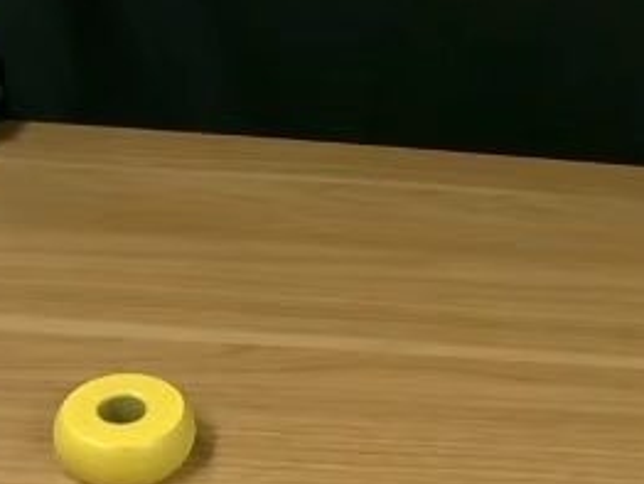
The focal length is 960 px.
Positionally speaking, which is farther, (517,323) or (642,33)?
(642,33)

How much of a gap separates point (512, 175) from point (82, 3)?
0.333 metres

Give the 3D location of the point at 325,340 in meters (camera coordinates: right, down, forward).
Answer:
(0.002, 0.043, 0.416)

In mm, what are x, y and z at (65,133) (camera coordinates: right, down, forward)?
(-157, -65, 605)

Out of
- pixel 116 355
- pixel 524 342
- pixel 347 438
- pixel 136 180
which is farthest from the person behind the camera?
pixel 136 180

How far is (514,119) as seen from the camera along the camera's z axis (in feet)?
2.293

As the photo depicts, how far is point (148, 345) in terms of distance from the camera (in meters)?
0.404

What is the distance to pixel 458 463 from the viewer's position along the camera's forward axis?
34.7 cm

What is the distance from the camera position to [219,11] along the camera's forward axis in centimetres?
69.7

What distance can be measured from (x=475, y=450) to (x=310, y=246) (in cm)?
17.0

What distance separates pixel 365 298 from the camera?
1.473ft

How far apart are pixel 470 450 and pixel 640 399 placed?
0.282ft

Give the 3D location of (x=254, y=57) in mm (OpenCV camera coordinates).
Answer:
(-48, -129, 707)

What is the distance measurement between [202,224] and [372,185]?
0.109 meters

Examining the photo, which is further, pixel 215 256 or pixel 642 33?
pixel 642 33

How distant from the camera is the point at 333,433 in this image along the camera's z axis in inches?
14.12

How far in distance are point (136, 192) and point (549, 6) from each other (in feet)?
1.033

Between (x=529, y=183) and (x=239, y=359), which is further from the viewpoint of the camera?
(x=529, y=183)

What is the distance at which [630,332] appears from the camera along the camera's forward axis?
0.437m

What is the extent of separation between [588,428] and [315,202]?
0.727ft

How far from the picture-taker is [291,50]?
70.1 centimetres

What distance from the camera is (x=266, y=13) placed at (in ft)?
2.277

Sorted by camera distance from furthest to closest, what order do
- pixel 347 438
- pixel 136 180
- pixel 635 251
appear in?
pixel 136 180
pixel 635 251
pixel 347 438
